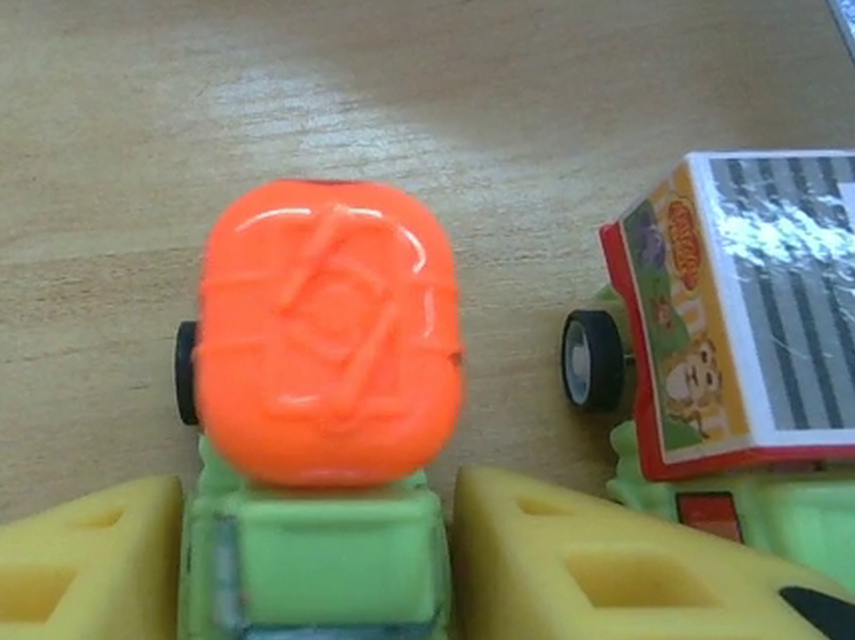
If one sentence says the striped-box truck at [799, 311] is not left of centre and another says the striped-box truck at [799, 311] is not right of centre, which sentence is correct, the second or the first?
=> the first
If this camera image were flipped horizontally once, which side of the striped-box truck at [799, 311] would the orange-topped truck at [326, 354] be on: right or left?
=> right
